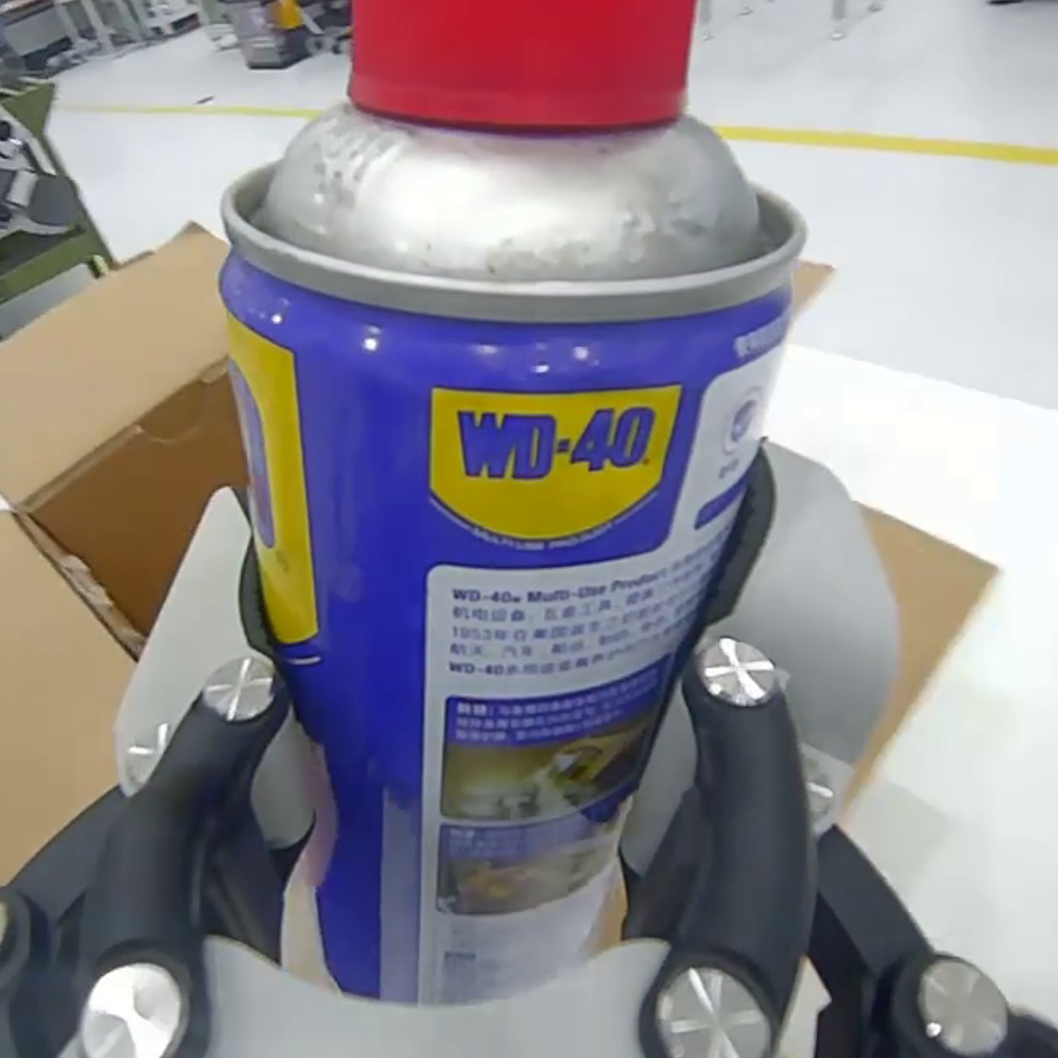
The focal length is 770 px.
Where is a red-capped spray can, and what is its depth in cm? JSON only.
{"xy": [514, 352], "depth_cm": 6.5}
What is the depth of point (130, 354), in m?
0.500
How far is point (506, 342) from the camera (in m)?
0.065
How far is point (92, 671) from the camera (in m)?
0.325
